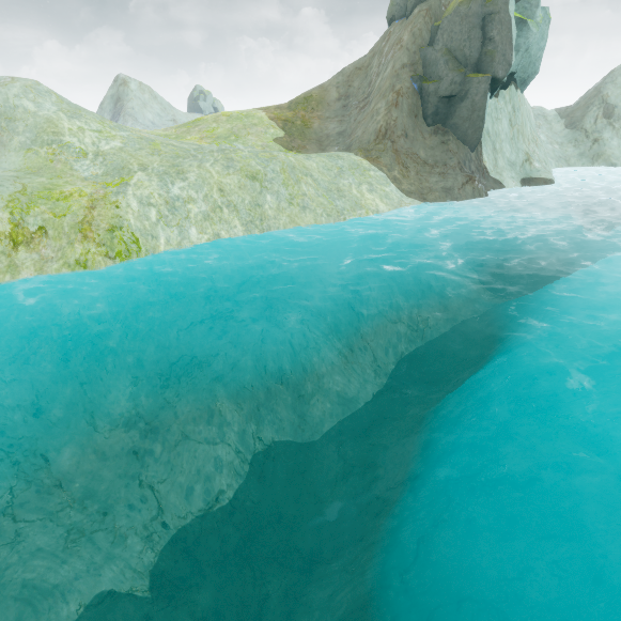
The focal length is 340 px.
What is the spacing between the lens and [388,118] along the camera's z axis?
1058 inches

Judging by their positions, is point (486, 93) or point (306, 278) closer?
point (306, 278)

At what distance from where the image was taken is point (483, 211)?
1012 inches

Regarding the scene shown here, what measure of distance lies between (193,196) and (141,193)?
2.45 metres

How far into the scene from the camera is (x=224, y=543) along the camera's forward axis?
12.0m

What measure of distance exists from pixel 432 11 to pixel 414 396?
31.9 metres

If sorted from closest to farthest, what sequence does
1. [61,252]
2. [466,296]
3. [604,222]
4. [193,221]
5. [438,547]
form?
[438,547]
[61,252]
[193,221]
[466,296]
[604,222]

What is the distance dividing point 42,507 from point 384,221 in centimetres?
2014

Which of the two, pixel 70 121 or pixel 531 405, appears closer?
pixel 531 405

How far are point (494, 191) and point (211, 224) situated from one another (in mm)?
23865

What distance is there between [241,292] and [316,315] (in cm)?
373

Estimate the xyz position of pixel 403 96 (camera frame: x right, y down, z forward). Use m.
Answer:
(7.43, -17.16, 27.08)

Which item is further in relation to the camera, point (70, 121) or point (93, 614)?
point (70, 121)

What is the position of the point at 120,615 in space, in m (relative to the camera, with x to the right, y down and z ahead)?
(-5.01, 7.99, 9.13)

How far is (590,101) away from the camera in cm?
4592

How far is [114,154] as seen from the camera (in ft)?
58.4

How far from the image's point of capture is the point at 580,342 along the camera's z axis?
386 inches

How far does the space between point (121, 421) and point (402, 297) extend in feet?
47.3

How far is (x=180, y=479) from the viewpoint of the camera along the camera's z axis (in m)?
11.9

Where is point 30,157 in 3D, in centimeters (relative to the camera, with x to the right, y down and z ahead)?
(-1374, -751, 1632)

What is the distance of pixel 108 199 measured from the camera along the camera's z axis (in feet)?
50.7

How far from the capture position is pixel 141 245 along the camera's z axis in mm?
15186

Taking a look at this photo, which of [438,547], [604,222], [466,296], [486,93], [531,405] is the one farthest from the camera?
[604,222]
